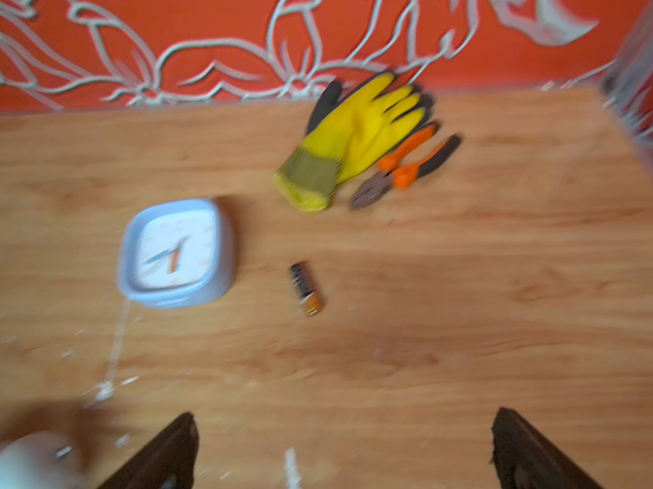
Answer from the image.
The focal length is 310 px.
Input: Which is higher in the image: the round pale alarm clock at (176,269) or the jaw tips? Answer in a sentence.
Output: In the image, the round pale alarm clock at (176,269) appears higher than the jaw tips.
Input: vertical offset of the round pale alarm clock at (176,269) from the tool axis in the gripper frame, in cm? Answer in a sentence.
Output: Shift 5.0 cm down.
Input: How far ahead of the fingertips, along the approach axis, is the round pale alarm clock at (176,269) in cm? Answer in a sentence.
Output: I'd say 18.1 cm.
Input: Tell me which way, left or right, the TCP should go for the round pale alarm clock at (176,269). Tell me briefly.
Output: Easy: left.
